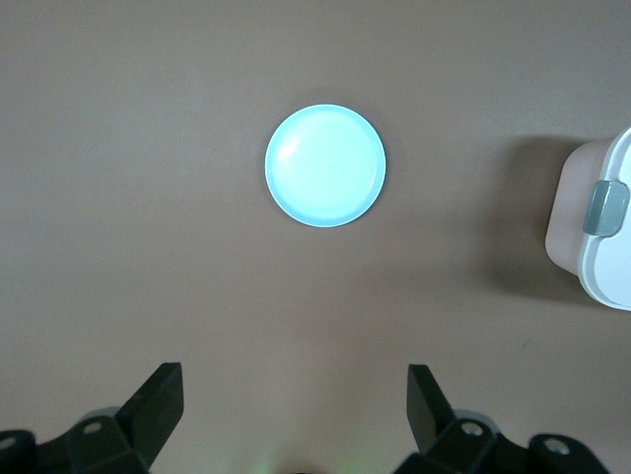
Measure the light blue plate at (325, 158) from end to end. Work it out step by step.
Actual size: about 18.3 cm
Edge pixels: (325, 105), (325, 226)
Size in the image = 226 - 105 = 121 px
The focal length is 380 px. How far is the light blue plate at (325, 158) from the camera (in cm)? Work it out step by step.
Depth = focal length * actual size / size in the image = 380 * 18.3 / 121 = 57.5 cm
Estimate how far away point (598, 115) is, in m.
0.570
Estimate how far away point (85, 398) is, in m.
0.695
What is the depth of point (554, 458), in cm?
9.1
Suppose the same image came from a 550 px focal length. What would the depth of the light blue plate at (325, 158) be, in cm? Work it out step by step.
Depth = focal length * actual size / size in the image = 550 * 18.3 / 121 = 83.2 cm
